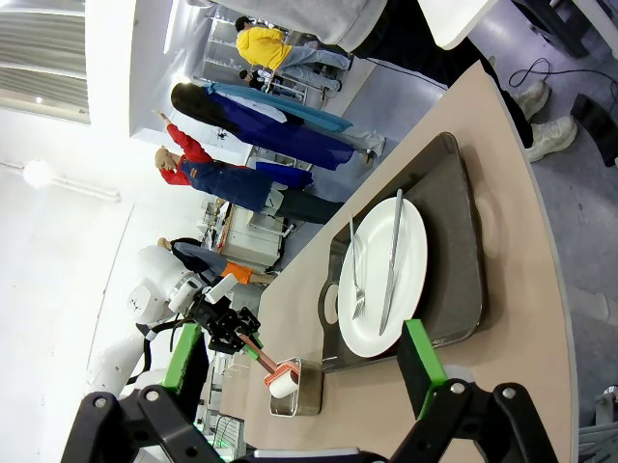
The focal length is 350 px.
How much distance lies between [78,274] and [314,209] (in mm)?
4349

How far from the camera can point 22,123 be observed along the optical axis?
3.79 metres

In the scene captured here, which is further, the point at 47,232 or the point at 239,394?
the point at 47,232

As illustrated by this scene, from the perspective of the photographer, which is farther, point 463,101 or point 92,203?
point 92,203

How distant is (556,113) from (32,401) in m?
6.35

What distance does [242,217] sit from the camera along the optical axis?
4785 mm

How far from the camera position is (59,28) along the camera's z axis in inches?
107.08

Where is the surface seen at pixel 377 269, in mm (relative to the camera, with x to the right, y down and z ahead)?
(111, 53, 571)

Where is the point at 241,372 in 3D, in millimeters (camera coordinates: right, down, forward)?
(-467, 928, 2260)

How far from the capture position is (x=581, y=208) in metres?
0.98

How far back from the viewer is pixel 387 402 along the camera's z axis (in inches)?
18.12

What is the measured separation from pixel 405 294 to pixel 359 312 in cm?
12.8

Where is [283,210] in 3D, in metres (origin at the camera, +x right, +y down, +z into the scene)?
(-0.191, -0.195, 2.521)

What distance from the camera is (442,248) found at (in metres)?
0.45

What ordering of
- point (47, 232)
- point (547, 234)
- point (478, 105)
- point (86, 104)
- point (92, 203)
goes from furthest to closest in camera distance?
point (92, 203), point (47, 232), point (86, 104), point (478, 105), point (547, 234)

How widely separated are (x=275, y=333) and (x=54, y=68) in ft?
14.84

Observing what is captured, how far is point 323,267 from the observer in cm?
85.2

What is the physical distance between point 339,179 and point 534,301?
3.07 m

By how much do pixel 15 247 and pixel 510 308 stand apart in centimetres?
637.6

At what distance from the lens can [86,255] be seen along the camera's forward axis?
4.89m

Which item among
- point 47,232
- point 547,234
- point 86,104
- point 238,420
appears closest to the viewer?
point 547,234

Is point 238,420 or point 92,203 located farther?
point 92,203

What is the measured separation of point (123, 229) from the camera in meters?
5.37
